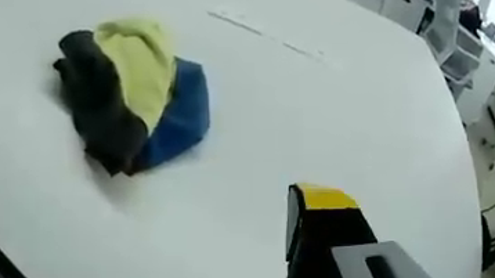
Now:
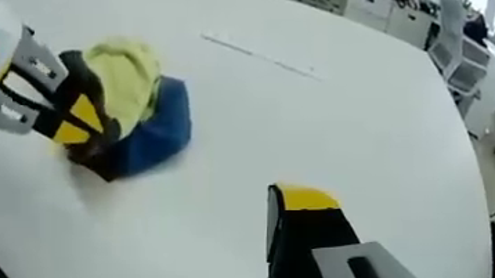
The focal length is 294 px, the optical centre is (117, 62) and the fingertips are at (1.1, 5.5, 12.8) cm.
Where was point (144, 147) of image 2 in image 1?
[163, 137]
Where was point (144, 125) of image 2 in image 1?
[163, 114]
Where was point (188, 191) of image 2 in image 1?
[208, 184]
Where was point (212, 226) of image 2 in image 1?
[233, 221]
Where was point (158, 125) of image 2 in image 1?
[177, 113]
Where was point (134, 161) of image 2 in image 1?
[154, 152]
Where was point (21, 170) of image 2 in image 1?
[34, 164]
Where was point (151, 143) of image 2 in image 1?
[170, 133]
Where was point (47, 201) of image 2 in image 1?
[63, 196]
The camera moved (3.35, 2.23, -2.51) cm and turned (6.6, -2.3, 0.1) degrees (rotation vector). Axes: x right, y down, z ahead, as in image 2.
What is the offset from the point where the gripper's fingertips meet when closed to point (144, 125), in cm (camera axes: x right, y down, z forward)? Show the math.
Same point in image 1: (163, 114)
Lens distortion: small
Without the rotation = (163, 114) rotated by (-6.6, 2.3, -0.1) degrees = (177, 150)
Disparity in x = 177 - 144 = 33 px
Pixels from centre = 177 - 117 = 60 px
Depth = (focal length · move right - pixels from centre · move ahead) / disparity = (294 · 3.35 - 60 · (-2.51)) / 33 = (984.9 - (-150.6)) / 33 = 1135.5 / 33 = 34.4 cm
Right of the camera ≈ 3.2 cm
Down from the camera ≈ 7.6 cm
Offset = (right, down, depth) - fingertips = (3.2, 7.6, 34.4) - (1.1, 5.5, 12.8) = (2.1, 2.1, 21.6) cm
Between the fingers? no
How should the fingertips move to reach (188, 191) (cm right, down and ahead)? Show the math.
Same point in image 1: (208, 184)
Lens distortion: too large to triangulate
Depth ≈ 28.6 cm
Right of the camera ≈ 7.6 cm
Down from the camera ≈ 13.9 cm
Offset = (right, down, depth) - fingertips = (7.6, 13.9, 28.6) - (1.1, 5.5, 12.8) = (6.5, 8.4, 15.8) cm
Between the fingers? no
